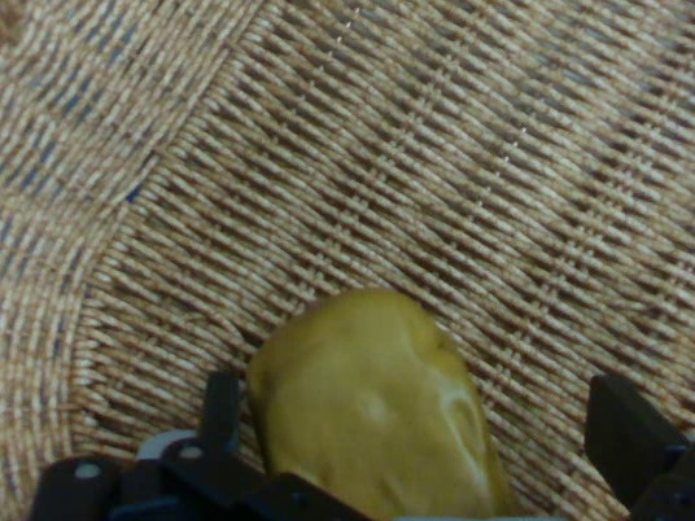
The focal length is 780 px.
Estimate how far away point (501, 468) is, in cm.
17.7
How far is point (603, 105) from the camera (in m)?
0.232
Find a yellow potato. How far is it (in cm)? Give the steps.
Position in the image: (365, 401)
Edges: (266, 463), (473, 388)
Apparent span = sqrt((473 - 266)^2 + (463 - 388)^2) = 220 px
True span ≈ 5.0 cm
Depth = focal length * true span / apparent span = 780 * 5.0 / 220 = 17.7 cm
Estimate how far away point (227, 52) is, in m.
0.249
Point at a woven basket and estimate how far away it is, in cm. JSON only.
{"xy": [209, 139], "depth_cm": 24.6}
